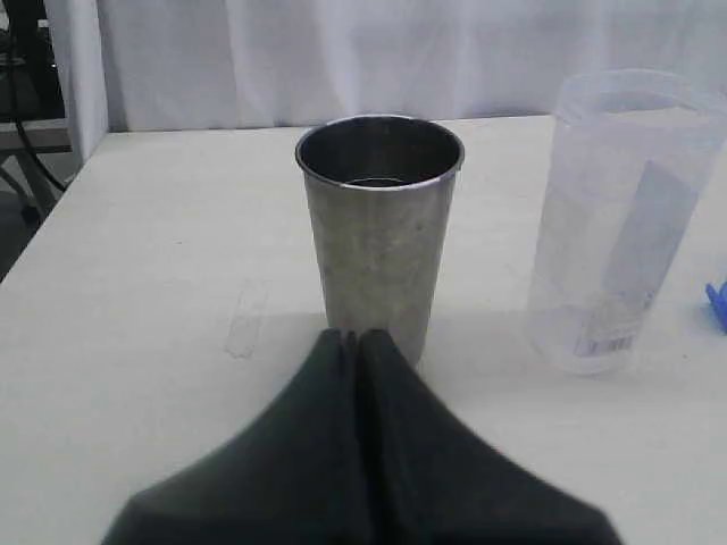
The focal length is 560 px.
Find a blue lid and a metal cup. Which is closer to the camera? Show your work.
Blue lid: pixel (718, 304), depth: about 39.6 cm
Metal cup: pixel (381, 227), depth: about 27.3 cm
Depths: 27.3 < 39.6
Closer: metal cup
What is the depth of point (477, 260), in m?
0.450
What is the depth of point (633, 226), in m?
0.285
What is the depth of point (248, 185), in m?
0.556
